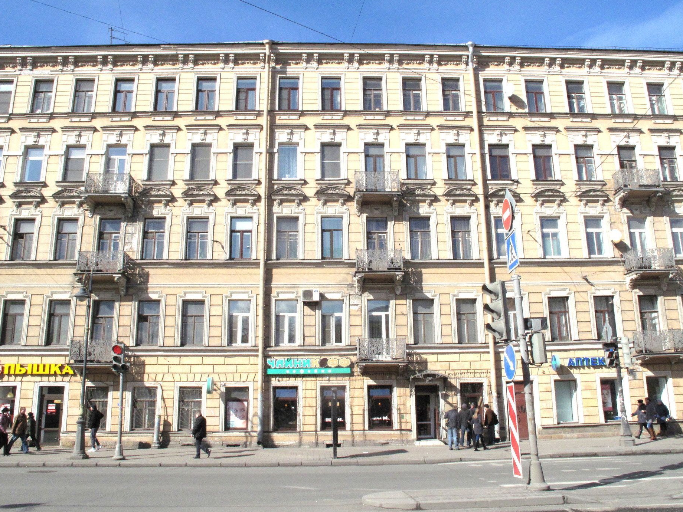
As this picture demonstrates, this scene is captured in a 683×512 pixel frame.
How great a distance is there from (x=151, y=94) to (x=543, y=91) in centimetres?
1938

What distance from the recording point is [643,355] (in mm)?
23785

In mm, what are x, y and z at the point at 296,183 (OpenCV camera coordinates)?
(-2101, -3379, 25452)

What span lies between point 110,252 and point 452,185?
15.7 m

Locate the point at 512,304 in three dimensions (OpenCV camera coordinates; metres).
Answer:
(7.67, 2.19, 24.57)

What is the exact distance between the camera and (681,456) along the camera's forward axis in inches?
683

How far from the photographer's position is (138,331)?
24.1 m

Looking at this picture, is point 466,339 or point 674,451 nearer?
point 674,451

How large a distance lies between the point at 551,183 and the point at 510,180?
1907 millimetres

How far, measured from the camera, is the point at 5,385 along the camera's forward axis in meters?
23.6

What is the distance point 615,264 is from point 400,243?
10.1 metres

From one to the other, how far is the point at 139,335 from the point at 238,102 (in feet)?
39.0

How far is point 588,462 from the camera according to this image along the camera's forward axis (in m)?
16.7

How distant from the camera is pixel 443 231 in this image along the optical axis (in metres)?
25.2

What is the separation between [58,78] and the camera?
1057 inches

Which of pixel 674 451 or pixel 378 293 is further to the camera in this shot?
pixel 378 293

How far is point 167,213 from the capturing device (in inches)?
988

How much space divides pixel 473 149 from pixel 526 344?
55.5ft

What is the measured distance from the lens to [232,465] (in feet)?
59.9

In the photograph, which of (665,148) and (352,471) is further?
(665,148)

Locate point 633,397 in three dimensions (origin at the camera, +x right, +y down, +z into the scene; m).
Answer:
(12.86, 6.23, 24.06)
